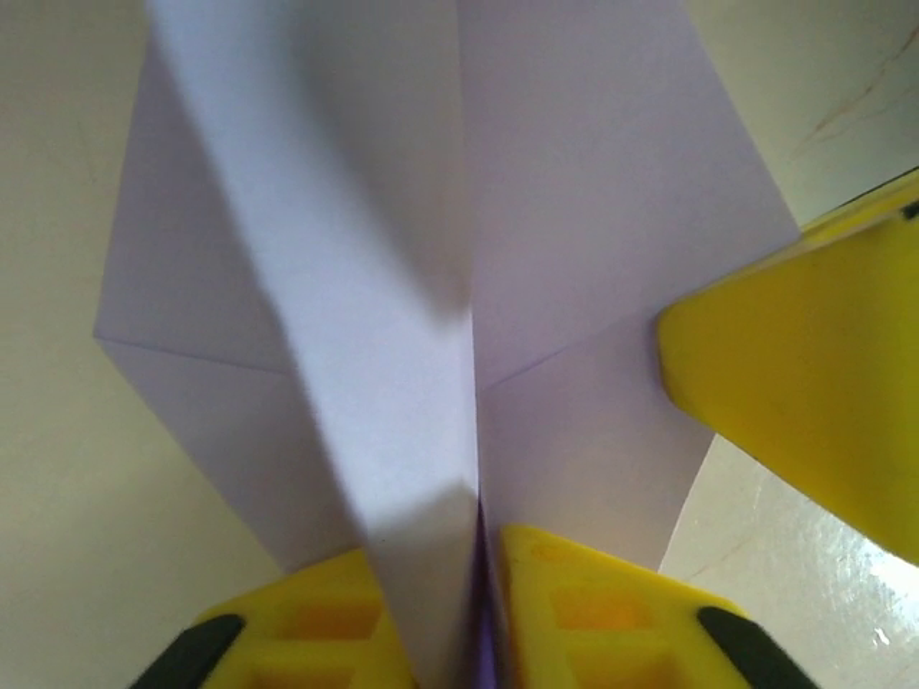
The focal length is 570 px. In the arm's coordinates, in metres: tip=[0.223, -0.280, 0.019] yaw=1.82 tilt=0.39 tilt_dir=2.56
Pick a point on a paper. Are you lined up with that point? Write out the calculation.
Paper: pixel (404, 171)
Going straight down, the gripper lands at: (462, 541)
Offset right in the image ≈ -0.008 m
Offset up in the image ≈ 0.061 m
Image right, in the arm's axes = (cos(yaw), sin(yaw)) = (cos(1.82), sin(1.82)) = (-0.247, 0.969)
Image up, in the arm's axes = (-sin(yaw), cos(yaw)) = (-0.969, -0.247)
Move = offset right × image right + offset up × image up = -0.008 × (-0.247, 0.969) + 0.061 × (-0.969, -0.247) = (-0.057, -0.023) m
Goal = tip + move = (0.223, -0.280) + (-0.057, -0.023) = (0.166, -0.303) m
Length of the move = √((-0.057)² + (-0.023)²) = 0.061 m
Lined up (within 0.02 m)? 0.061 ≥ 0.02, so no
